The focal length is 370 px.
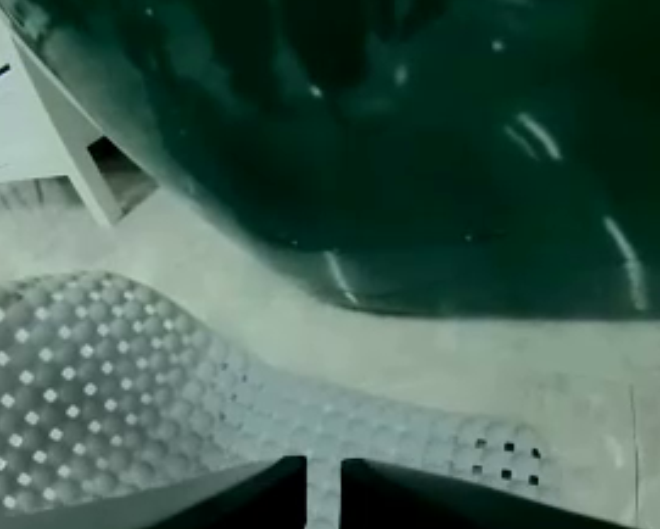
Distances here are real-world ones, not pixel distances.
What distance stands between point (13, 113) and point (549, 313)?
1074 mm

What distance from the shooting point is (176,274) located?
62.0cm

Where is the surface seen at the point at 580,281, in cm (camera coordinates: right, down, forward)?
(25.6, 1.5, 33.3)

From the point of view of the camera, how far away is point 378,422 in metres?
0.357

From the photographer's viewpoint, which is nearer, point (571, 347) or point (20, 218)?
point (571, 347)

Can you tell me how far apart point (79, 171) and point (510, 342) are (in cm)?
88.1

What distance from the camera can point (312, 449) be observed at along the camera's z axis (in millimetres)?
345

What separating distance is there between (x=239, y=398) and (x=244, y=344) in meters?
0.084

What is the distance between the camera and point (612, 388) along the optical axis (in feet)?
1.069

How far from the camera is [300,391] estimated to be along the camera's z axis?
404mm

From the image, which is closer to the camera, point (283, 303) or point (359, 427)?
point (359, 427)

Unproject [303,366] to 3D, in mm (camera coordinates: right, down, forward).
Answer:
(-33, 123, 433)

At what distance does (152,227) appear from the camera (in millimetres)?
763

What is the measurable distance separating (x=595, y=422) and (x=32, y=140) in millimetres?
1112

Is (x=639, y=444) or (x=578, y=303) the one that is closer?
(x=639, y=444)

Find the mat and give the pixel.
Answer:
(93,379)

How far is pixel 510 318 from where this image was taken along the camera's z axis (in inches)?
16.45

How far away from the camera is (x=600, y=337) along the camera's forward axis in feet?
1.234
